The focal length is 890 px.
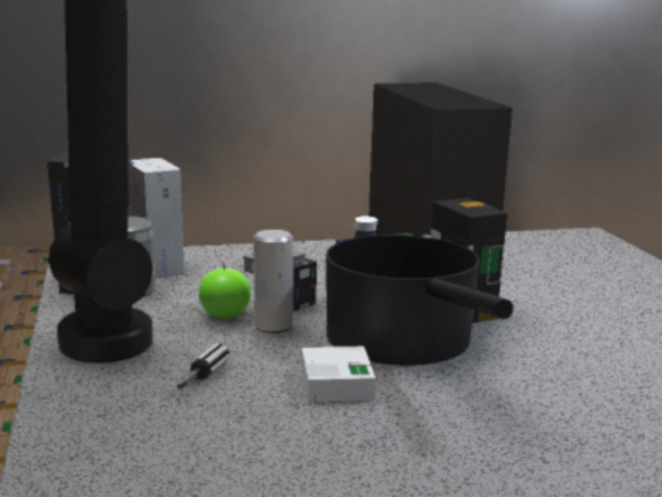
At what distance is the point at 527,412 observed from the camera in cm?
99.7

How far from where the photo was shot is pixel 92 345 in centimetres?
108.6

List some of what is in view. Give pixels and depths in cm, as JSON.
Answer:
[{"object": "pot", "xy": [401, 305], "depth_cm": 108.7}, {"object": "box", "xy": [337, 375], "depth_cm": 100.9}, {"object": "can", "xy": [272, 280], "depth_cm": 117.9}, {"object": "screwdriver", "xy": [205, 364], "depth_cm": 104.8}]

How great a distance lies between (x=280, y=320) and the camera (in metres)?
1.198

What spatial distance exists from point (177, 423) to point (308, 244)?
0.709 meters

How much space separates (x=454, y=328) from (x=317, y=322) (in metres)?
0.215

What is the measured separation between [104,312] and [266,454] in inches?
13.03

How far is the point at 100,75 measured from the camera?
103.1 cm

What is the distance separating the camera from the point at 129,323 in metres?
1.133

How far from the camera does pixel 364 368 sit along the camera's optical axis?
40.46 inches

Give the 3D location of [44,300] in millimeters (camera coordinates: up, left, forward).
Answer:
(-77, 428, 1310)

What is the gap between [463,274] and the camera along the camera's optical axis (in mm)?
1106

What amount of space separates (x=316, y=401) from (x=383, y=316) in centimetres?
15.2

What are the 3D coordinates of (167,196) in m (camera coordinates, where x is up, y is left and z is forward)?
(0.081, 0.257, 1.393)

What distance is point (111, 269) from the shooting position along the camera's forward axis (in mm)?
1074

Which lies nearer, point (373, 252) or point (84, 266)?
point (84, 266)
